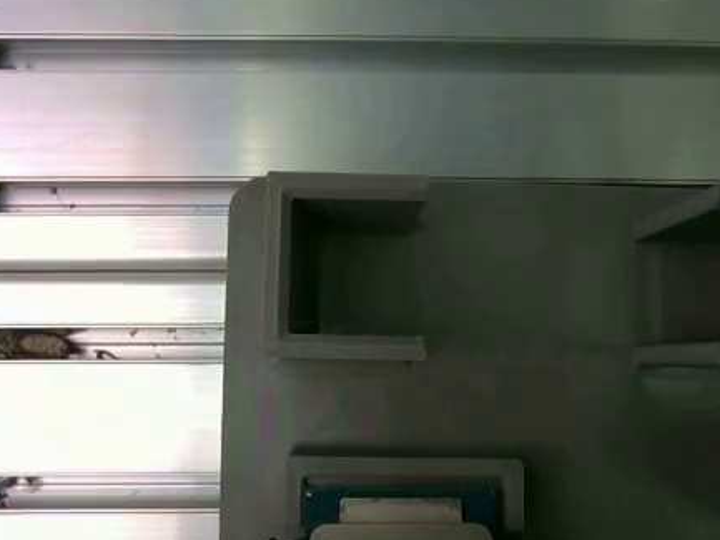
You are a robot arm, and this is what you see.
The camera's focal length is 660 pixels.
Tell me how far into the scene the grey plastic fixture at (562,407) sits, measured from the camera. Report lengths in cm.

Estimated at 17.0 cm.

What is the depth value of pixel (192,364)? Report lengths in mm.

Around 175 mm.

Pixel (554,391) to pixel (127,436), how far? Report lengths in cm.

Somewhere around 11.4 cm.

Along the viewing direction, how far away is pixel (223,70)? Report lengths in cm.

Maybe 18.5 cm.

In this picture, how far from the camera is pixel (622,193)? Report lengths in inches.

Looks like 7.0 in.

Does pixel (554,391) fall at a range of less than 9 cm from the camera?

No.

